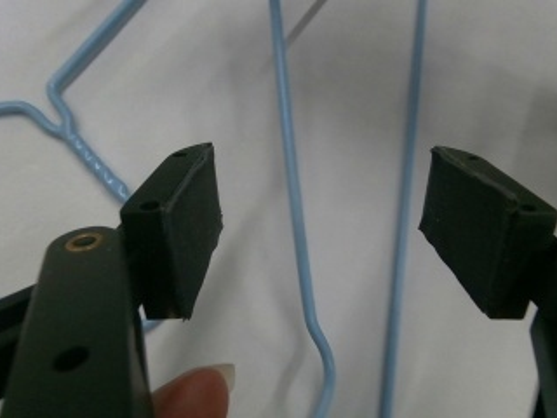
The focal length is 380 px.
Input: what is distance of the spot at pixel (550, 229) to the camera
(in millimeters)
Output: 74 millimeters
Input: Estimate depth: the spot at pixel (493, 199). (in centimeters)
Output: 8.0 centimeters
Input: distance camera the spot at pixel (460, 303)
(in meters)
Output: 0.177 meters
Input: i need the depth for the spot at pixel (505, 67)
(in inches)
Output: 9.3 inches
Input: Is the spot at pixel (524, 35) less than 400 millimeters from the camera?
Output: yes
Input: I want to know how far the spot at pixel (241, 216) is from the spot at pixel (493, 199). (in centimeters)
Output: 10.4 centimeters
